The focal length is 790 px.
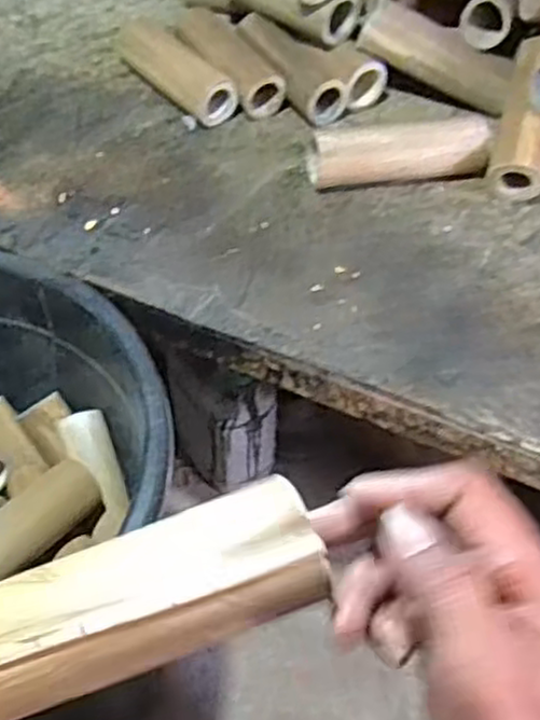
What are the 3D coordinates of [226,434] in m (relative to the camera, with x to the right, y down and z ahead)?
(-0.061, 0.103, 1.067)

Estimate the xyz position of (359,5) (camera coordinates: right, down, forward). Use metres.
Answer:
(0.099, -0.407, 0.956)

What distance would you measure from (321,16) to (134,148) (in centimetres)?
25.6

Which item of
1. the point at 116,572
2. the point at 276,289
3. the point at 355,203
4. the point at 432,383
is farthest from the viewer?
the point at 355,203

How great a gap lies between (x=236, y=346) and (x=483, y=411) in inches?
8.61

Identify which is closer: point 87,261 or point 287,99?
point 87,261

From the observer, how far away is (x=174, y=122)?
3.049 ft

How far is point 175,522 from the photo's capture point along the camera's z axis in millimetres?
307

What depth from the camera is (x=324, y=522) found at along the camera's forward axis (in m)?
0.318

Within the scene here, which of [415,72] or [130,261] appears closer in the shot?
[130,261]

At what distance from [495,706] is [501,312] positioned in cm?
52.8

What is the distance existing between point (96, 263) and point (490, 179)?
413 mm

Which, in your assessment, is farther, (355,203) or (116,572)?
(355,203)

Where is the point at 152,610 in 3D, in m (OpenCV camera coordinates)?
(-0.044, 0.094, 0.287)

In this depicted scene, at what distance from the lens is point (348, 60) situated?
3.056ft

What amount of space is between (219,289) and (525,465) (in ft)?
1.019

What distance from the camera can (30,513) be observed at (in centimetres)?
70.7

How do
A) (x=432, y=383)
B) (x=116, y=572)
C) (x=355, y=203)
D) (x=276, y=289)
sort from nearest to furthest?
(x=116, y=572)
(x=432, y=383)
(x=276, y=289)
(x=355, y=203)

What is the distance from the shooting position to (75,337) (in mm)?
770

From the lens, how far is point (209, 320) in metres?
0.725

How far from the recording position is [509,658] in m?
0.262

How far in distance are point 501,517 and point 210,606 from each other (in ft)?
0.369

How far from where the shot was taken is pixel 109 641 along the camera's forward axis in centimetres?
28.6
